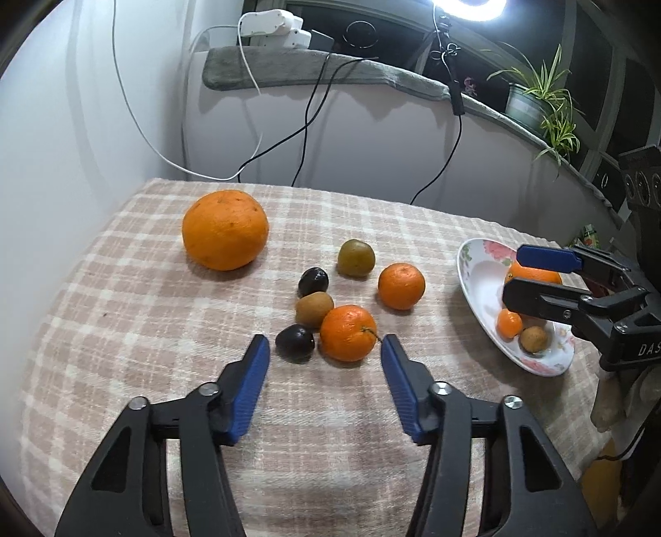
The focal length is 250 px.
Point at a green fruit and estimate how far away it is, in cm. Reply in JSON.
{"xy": [356, 260], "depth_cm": 21.0}
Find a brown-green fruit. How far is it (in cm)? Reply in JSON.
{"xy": [313, 306], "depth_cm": 17.2}
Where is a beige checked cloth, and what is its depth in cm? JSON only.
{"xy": [324, 461], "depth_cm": 11.6}
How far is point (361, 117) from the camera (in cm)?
38.7
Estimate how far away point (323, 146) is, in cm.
42.8
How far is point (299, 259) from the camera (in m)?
0.23
